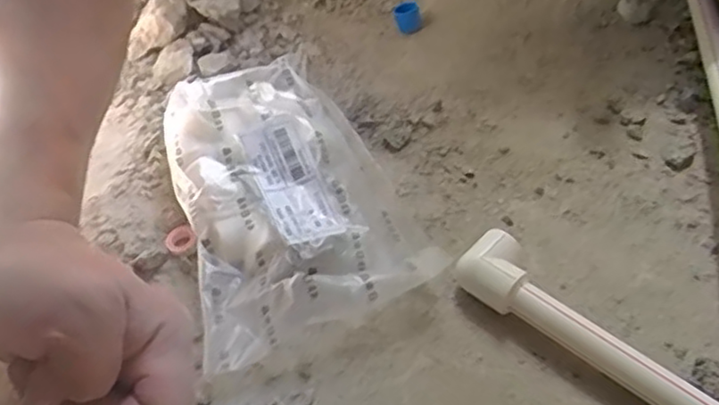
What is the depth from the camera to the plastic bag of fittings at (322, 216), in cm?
45.5
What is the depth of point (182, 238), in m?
0.46
